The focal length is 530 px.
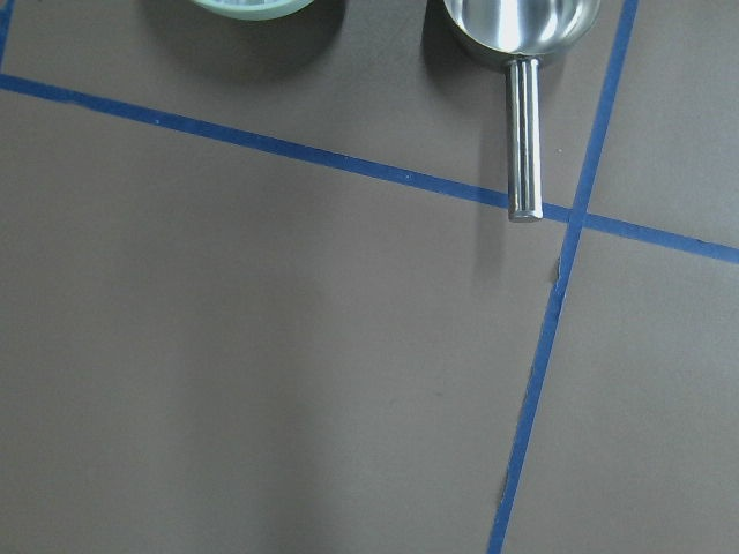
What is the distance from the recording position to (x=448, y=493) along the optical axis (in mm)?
367

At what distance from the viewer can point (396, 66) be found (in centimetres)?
35.5

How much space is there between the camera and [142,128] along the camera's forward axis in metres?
0.354

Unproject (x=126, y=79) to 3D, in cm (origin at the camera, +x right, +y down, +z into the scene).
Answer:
(-16.1, -13.0, 35.2)

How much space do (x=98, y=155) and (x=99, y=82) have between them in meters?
0.048

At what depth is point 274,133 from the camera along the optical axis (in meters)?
0.356

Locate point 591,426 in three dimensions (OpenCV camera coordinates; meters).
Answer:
(0.152, 0.104, 0.367)

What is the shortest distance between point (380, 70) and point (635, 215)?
0.649 ft

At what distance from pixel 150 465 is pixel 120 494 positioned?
29 mm

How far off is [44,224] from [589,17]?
0.373 m

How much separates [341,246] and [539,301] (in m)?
0.140

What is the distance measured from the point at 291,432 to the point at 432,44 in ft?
0.911

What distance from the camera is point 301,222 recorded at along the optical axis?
1.176ft

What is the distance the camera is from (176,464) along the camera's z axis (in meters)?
0.363

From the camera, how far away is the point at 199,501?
1.194 ft

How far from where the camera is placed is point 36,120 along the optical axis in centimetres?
35.2

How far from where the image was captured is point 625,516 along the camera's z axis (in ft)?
1.216

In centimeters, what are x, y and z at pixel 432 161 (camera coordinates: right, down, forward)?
(4.1, -7.7, 35.8)
